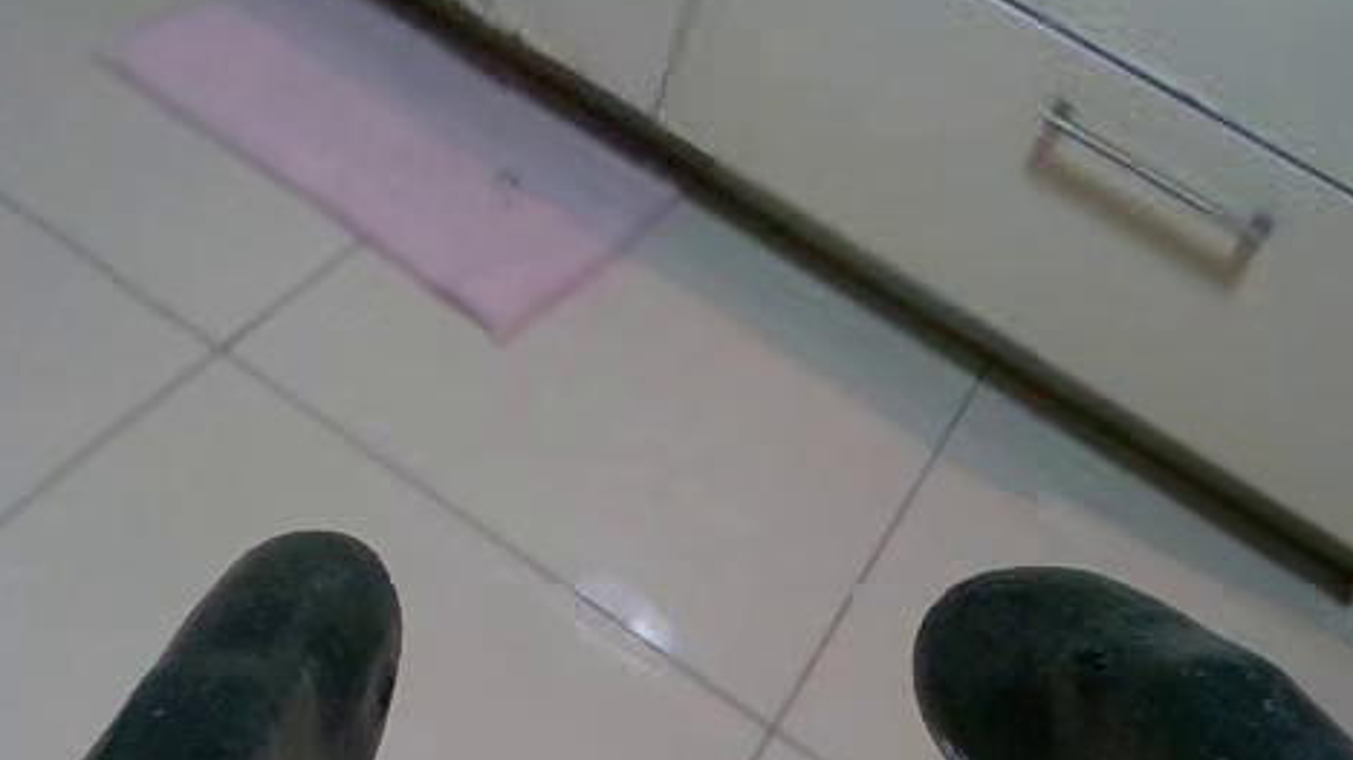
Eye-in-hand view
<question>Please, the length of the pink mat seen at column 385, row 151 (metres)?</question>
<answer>0.424</answer>
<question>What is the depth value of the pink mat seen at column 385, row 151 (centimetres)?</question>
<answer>98.2</answer>
